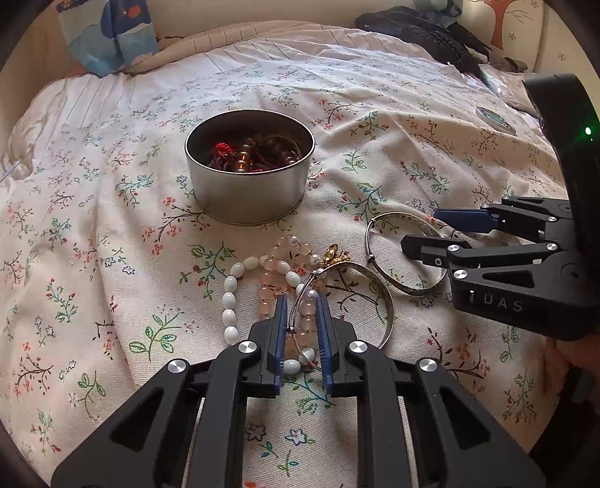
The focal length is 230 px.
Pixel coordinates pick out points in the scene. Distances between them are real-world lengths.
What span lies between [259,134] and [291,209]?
8.1cm

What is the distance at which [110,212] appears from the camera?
6.11 inches

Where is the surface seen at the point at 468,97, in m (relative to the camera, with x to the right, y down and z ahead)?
(0.426, -0.366, 0.366)

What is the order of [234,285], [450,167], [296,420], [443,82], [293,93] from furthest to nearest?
1. [443,82]
2. [293,93]
3. [450,167]
4. [234,285]
5. [296,420]

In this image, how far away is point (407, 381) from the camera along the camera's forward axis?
0.061m

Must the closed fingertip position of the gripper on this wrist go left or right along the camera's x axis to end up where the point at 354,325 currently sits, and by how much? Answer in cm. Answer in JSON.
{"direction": "right", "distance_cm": 3.3}

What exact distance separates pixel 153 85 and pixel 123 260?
1.835 feet

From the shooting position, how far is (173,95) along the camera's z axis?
1.049ft

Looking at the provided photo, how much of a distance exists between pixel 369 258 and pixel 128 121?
437mm

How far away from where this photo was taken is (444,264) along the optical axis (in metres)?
0.115

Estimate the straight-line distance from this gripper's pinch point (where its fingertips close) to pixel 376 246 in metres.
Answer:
0.067

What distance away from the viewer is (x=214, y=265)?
0.139m

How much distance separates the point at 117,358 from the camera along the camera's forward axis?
0.098 metres

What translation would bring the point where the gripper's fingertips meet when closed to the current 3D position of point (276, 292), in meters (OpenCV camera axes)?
(-0.012, -0.006, 0.004)

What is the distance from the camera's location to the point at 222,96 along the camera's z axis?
28.4 cm

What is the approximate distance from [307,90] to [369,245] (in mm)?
233

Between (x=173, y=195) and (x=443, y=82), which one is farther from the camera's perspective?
(x=443, y=82)

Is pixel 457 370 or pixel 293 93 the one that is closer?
pixel 457 370

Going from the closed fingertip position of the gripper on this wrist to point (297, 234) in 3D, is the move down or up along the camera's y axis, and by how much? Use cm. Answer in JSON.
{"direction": "up", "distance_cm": 4.2}

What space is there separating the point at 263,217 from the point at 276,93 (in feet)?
0.677

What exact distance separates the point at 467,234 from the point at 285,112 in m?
0.236

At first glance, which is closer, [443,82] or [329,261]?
[329,261]

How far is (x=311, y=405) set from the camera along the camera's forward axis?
0.298ft

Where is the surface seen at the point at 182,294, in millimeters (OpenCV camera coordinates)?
(-72, 32, 130)

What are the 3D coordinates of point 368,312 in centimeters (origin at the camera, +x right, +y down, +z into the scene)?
(4.1, 4.0, 12.7)

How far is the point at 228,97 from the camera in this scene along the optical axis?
278 millimetres

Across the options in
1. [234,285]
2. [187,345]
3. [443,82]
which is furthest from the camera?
[443,82]
